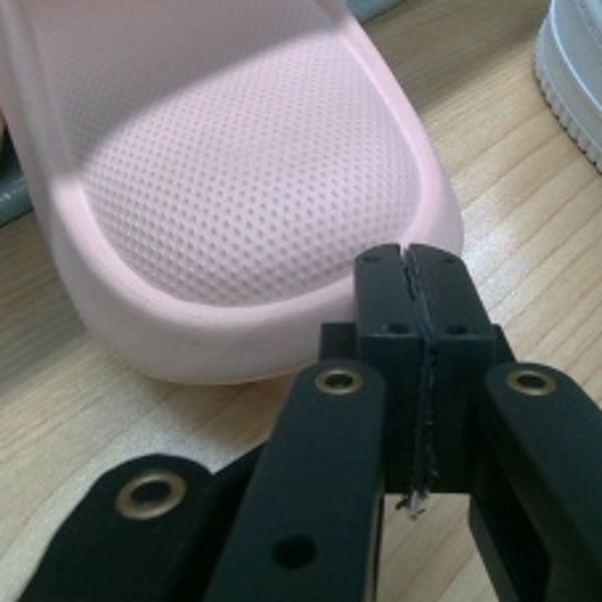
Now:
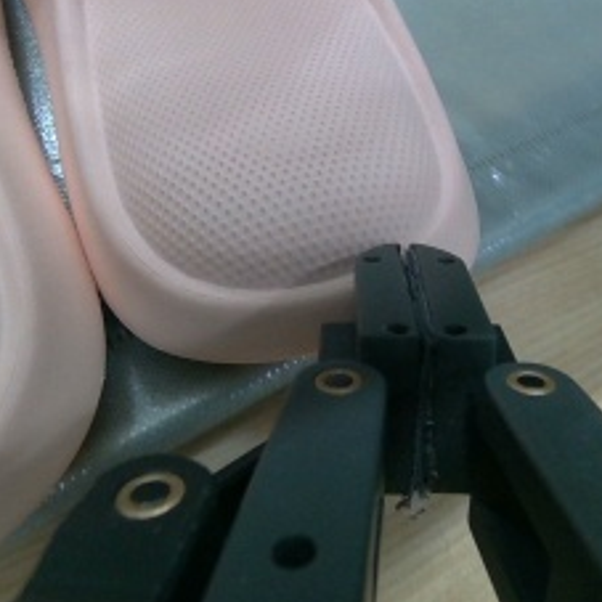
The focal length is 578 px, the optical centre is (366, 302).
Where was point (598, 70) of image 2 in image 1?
out of view
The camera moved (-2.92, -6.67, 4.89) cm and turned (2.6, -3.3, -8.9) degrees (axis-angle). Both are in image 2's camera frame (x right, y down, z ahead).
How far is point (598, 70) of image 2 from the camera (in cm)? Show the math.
Match in image 1: out of view, so can't triangulate
Depth by eye ~ 19.6 cm
